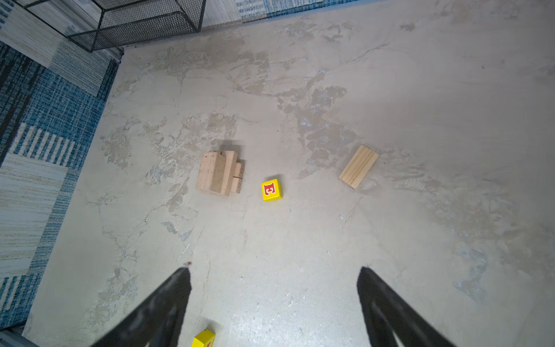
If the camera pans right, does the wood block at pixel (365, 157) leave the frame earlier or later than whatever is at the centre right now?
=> Later
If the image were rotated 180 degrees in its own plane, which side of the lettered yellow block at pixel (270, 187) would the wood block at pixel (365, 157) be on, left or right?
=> Left
